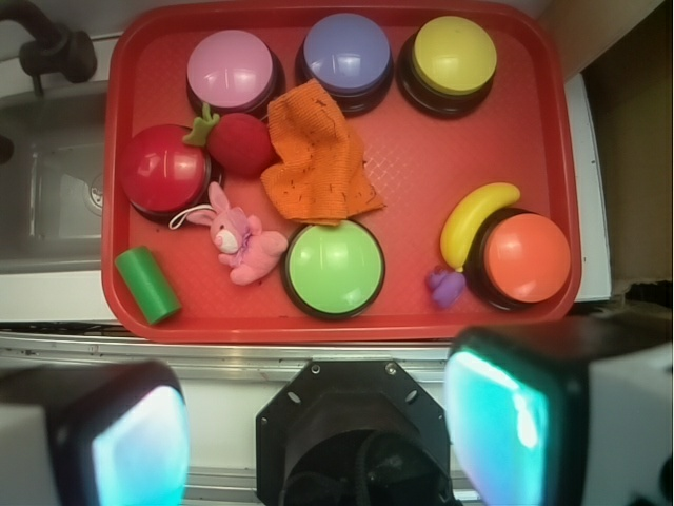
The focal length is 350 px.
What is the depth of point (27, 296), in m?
0.299
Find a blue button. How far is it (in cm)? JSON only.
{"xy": [347, 53], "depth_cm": 26.8}
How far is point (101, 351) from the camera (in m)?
0.293
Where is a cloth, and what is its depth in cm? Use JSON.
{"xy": [318, 158], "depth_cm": 25.4}
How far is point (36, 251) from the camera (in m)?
0.303
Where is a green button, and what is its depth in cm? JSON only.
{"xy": [335, 268], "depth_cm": 26.1}
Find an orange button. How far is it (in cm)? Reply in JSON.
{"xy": [527, 257], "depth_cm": 25.9}
